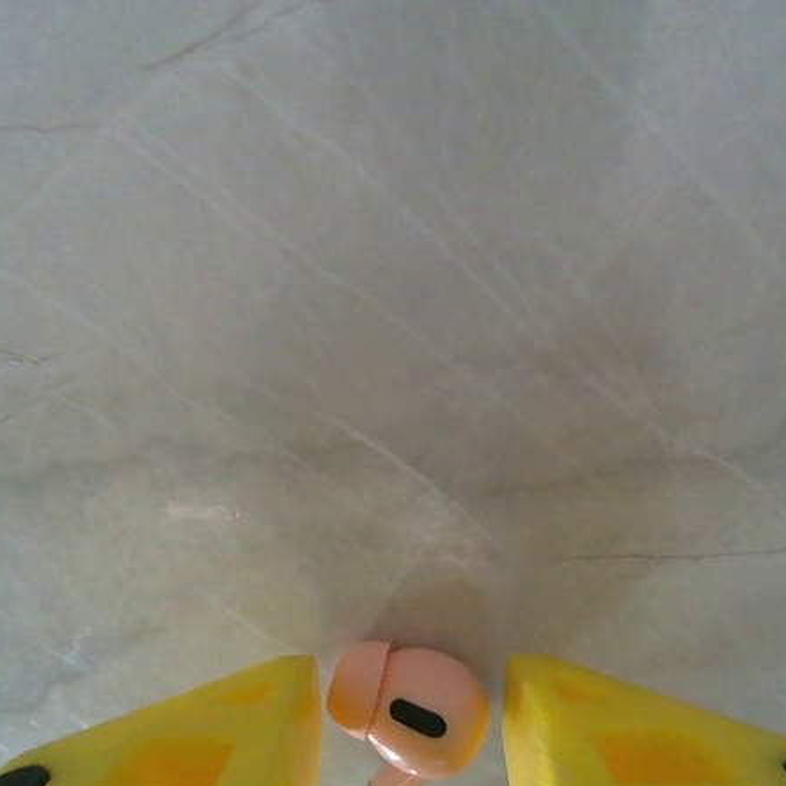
the pink earbud breadth: 2 cm.
the pink earbud camera depth: 9 cm.
